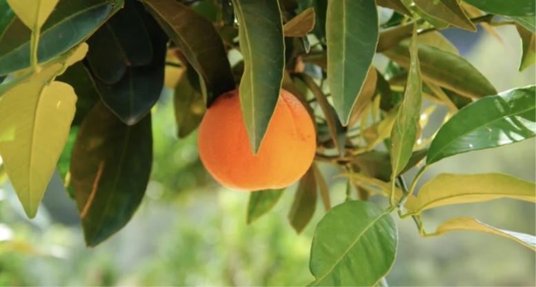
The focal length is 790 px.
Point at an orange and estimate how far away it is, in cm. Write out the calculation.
Pixel: (272, 151)
Endpoints: (198, 144), (315, 145)
Size in pixels = √((315 − 198)² + (145 − 144)²) = 117 px
Physical size ≈ 7.4 cm
Depth = focal length × physical size ÷ size in pixels = 790 × 7.4 ÷ 117 = 50.0 cm
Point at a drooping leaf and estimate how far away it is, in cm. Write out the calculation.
Pixel: (407, 114)
Endpoints: (393, 180), (415, 25)
Size in pixels = √((415 − 393)² + (180 − 25)²) = 157 px
Physical size ≈ 9.4 cm
Depth = focal length × physical size ÷ size in pixels = 790 × 9.4 ÷ 157 = 47.3 cm
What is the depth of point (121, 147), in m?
0.616
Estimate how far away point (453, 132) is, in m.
0.493
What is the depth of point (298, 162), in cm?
50.4
